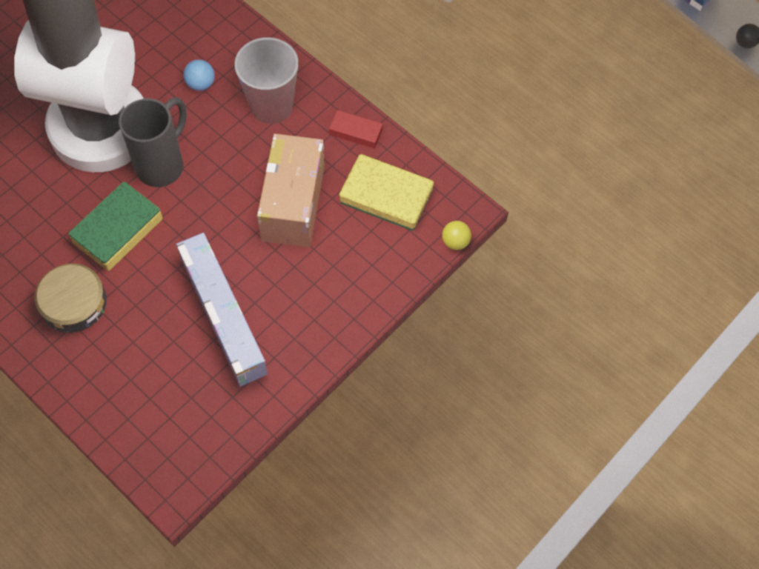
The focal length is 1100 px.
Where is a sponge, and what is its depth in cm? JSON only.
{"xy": [386, 192], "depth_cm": 147.1}
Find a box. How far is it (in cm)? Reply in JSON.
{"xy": [291, 190], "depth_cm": 141.6}
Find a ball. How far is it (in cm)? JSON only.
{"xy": [456, 235], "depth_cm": 143.4}
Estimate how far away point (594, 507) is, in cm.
80.1
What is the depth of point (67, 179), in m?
1.499
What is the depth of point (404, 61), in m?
2.445
